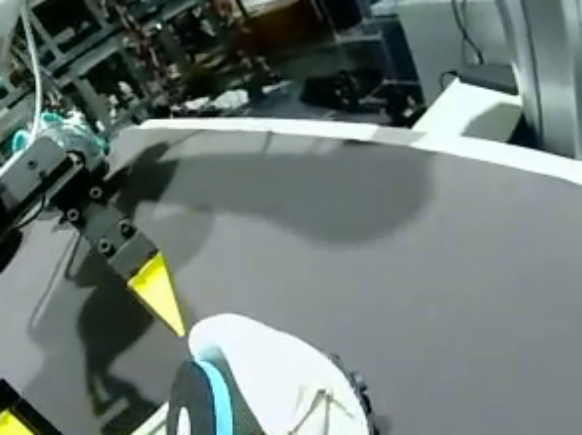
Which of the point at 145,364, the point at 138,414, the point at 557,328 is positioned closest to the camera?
the point at 557,328

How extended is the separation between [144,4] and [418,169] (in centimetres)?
239.5

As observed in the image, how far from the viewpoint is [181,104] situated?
9.685 ft

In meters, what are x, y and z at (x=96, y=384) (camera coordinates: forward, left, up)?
(0.298, 0.158, -0.135)

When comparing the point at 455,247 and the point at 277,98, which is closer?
the point at 455,247

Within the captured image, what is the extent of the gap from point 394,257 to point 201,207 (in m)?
0.240

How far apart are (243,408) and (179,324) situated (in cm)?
7.9

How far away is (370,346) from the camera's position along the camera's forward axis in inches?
9.67

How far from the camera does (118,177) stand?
0.661m

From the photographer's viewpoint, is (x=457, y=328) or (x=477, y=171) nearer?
(x=457, y=328)

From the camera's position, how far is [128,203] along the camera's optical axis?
1.813 ft

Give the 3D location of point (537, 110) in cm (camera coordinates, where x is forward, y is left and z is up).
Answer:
(60.6, -41.8, 19.4)

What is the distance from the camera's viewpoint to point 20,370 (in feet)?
1.148

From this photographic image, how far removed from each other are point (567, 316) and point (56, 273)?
0.545 m

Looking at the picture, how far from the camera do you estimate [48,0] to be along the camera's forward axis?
1.814m

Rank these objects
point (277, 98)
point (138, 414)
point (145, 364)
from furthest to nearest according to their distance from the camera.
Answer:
point (277, 98) → point (145, 364) → point (138, 414)

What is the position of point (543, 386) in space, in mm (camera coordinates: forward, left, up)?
(183, -140, -81)

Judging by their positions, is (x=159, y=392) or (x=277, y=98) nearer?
(x=159, y=392)

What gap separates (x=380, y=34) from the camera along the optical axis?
1953mm

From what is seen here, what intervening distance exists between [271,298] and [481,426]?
178 mm

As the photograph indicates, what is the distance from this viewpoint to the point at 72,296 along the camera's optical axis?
1.372 feet

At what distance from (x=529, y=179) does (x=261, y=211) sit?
0.250 metres

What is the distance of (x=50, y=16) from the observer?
1.867 metres
